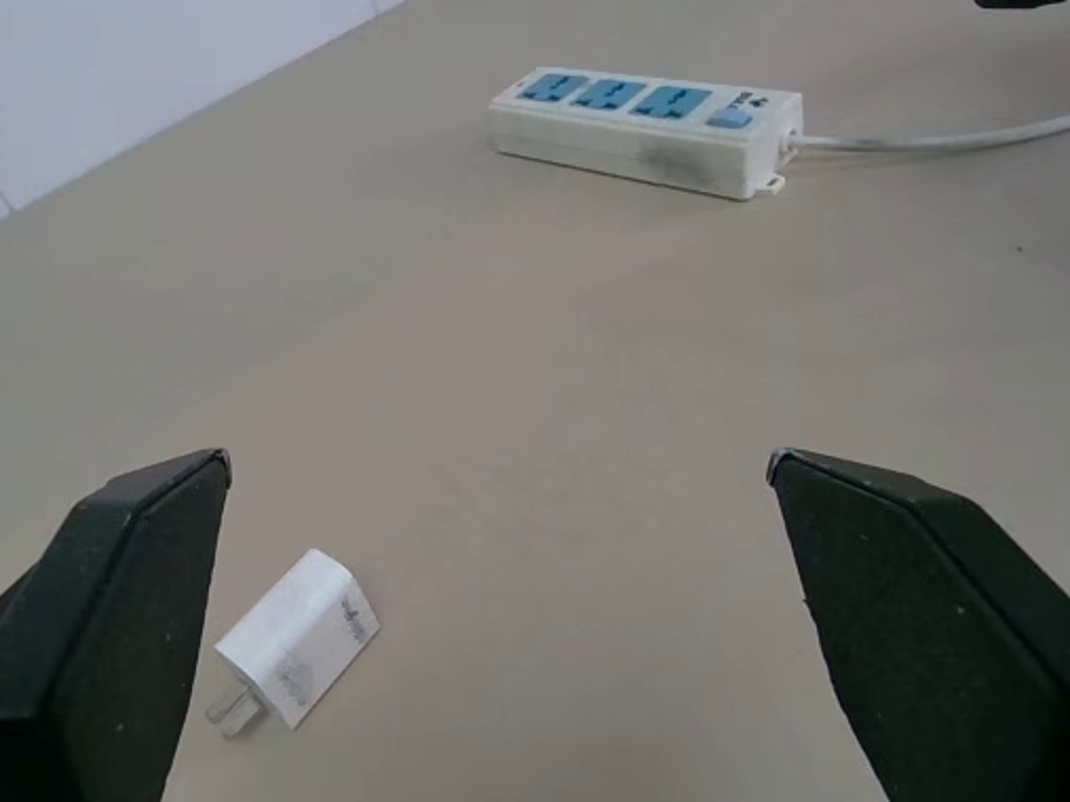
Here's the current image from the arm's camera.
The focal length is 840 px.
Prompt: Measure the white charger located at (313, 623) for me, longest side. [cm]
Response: Looks like 6.8cm.

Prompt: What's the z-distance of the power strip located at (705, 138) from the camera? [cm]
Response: Somewhere near 40.6cm.

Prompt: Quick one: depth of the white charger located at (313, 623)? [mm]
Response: The white charger located at (313, 623) sits about 262mm away.

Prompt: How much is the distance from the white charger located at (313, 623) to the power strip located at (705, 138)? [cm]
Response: Around 30.3cm.

